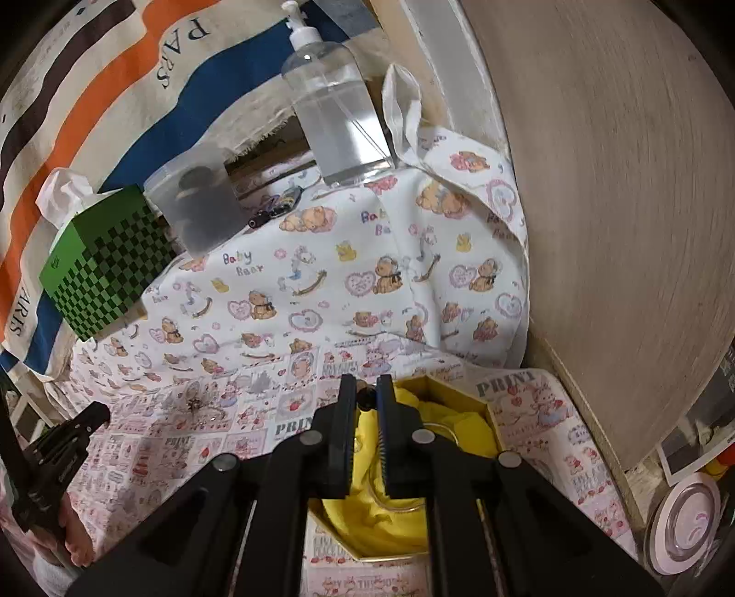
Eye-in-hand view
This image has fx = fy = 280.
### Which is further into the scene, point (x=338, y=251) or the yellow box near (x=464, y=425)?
Point (x=338, y=251)

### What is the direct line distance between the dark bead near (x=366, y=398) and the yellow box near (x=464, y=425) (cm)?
7.7 centimeters

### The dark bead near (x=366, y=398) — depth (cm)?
12.1 centimeters

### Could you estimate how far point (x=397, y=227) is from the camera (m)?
0.212 meters

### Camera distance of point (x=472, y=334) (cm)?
30.0 centimeters

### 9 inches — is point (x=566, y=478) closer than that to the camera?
Yes

